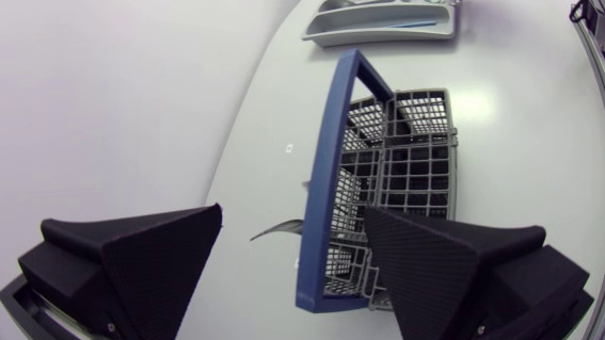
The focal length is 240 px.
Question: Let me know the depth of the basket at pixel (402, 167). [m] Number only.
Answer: 0.226

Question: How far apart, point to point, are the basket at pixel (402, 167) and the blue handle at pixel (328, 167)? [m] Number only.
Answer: 0.110

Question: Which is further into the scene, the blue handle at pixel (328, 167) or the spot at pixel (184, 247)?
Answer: blue handle at pixel (328, 167)

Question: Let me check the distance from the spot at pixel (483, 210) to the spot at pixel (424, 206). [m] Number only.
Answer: 0.135

